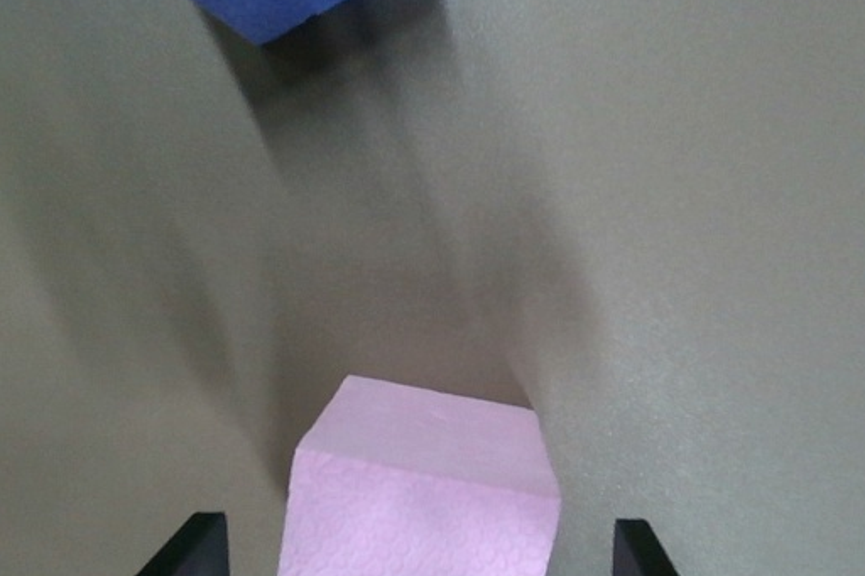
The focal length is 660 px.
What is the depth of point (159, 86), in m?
0.191
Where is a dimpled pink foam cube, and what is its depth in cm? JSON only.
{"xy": [421, 517], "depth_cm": 14.2}
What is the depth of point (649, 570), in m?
0.124
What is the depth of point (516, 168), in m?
0.192
